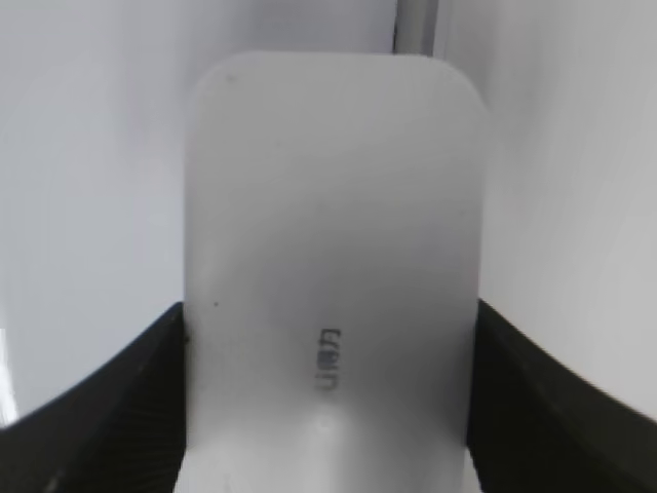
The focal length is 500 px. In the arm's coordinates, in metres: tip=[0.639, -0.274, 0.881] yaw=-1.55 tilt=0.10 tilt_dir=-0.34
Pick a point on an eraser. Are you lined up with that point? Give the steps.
Eraser: pixel (334, 258)
Going straight down, the gripper lands at: (326, 333)
Offset right in the picture ~ 0.001 m
Offset up in the picture ~ 0.025 m
Picture right, in the arm's axes = (cos(yaw), sin(yaw)) = (cos(-1.55), sin(-1.55)) = (0.021, -1.000)
Picture up, in the arm's axes = (-sin(yaw), cos(yaw)) = (1.000, 0.021)
Move = offset right * picture right + offset up * picture up = 0.001 * (0.021, -1.000) + 0.025 * (1.000, 0.021) = (0.025, 0.000) m
Target = tip + move = (0.639, -0.274) + (0.025, 0.000) = (0.664, -0.274) m
Distance to move = sqrt(0.025**2 + 0.000**2) = 0.025 m
Lined up (within 0.02 m)? 0.025 >= 0.02, so no
